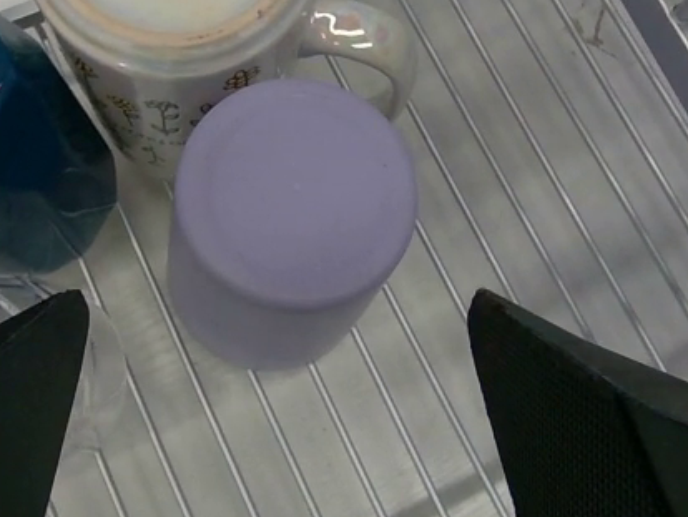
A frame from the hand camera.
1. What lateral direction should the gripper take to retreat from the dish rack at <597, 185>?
left
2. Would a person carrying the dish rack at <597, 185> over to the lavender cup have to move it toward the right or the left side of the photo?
left
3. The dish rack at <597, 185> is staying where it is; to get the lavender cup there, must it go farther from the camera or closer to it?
farther
